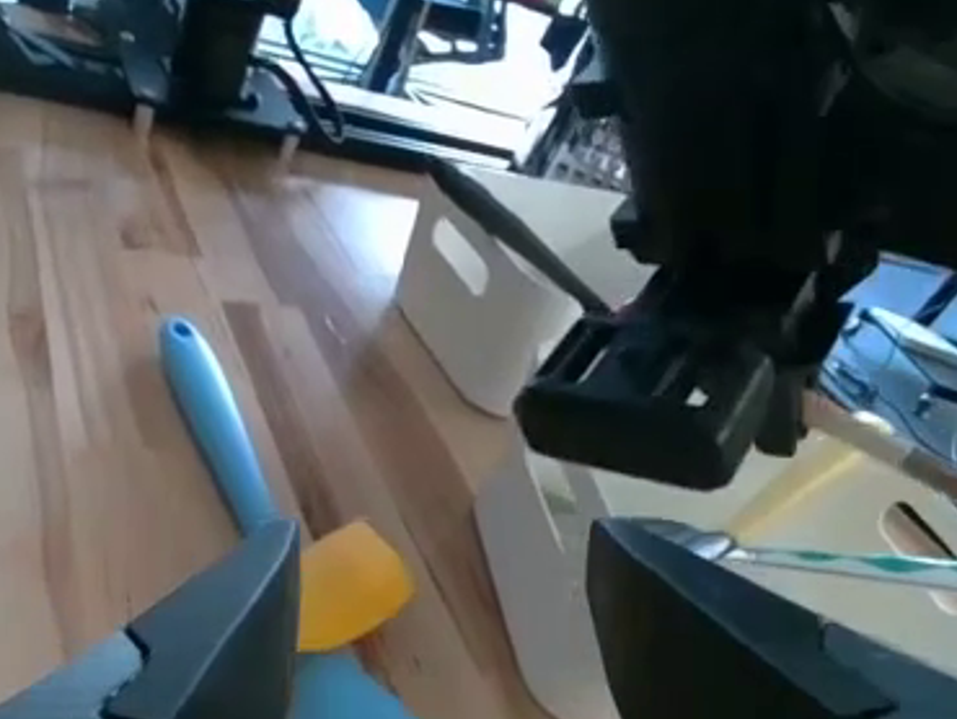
Prompt: To move the blue spatula at (228, 461) away from the middle of the image, do I slide it right or left?
A: left B: right
Response: A

Prompt: Would you disagree or agree that, from the camera's view, the blue spatula at (228, 461) is not on the gripper's right?
A: agree B: disagree
Response: A

